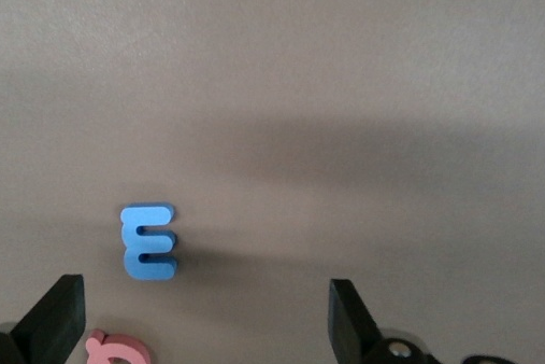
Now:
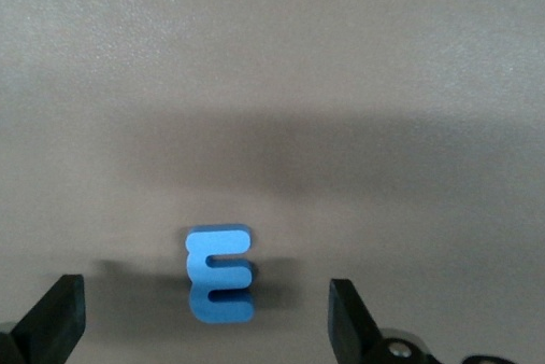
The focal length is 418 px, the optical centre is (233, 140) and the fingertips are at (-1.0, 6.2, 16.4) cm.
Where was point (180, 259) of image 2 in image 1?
[116, 228]
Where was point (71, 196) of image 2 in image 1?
[33, 178]
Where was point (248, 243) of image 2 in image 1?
[170, 217]
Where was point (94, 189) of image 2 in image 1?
[51, 172]
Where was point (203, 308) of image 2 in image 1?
[135, 267]
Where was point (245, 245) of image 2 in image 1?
[168, 218]
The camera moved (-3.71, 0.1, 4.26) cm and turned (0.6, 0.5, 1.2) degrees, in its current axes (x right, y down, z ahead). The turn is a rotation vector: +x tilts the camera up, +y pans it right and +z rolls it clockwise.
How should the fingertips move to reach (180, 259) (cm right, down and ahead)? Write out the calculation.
Same point in image 1: (116, 228)
Lens distortion: small
With the camera's turn undone = (116, 228) rotated by (-0.6, -0.5, -1.2) degrees = (114, 235)
Shift in x = 114 − 180 = -66 px
Pixels from centre = 114 − 233 = -119 px
Depth = (focal length × move right − pixels from centre × move ahead) / shift = (418 × (-3.71) − (-119) × 4.26) / (-66) = (-1550.78 − (-506.94)) / (-66) = -1043.84 / (-66) = 15.8 cm
Right of the camera = (x − centre x) × depth / focal length = (180 − 233) × 15.8 / 418 = -2.0 cm
Down from the camera = (y − centre y) × depth / focal length = (259 − 140) × 15.8 / 418 = 4.5 cm
Offset = (right, down, depth) − fingertips = (-2.0, 4.5, 15.8) − (-1.0, 6.2, 16.4) = (-1.0, -1.7, -0.6) cm
Would closing now pinch that exact spot? maybe
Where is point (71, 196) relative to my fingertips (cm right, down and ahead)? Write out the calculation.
Same point in image 1: (33, 178)
Lens distortion: small
With the camera's turn undone = (33, 178) rotated by (-0.6, -0.5, -1.2) degrees = (29, 187)
Shift in x = 29 − 71 = -42 px
Pixels from centre = 29 − 233 = -204 px
Depth = (focal length × move right − pixels from centre × move ahead) / shift = (418 × (-3.71) − (-204) × 4.26) / (-42) = (-1550.78 − (-869.04)) / (-42) = -681.74 / (-42) = 16.2 cm
Right of the camera = (x − centre x) × depth / focal length = (71 − 233) × 16.2 / 418 = -6.3 cm
Down from the camera = (y − centre y) × depth / focal length = (196 − 140) × 16.2 / 418 = 2.2 cm
Offset = (right, down, depth) − fingertips = (-6.3, 2.2, 16.2) − (-1.0, 6.2, 16.4) = (-5.3, -4.0, -0.2) cm
Would closing now pinch that exact spot? no
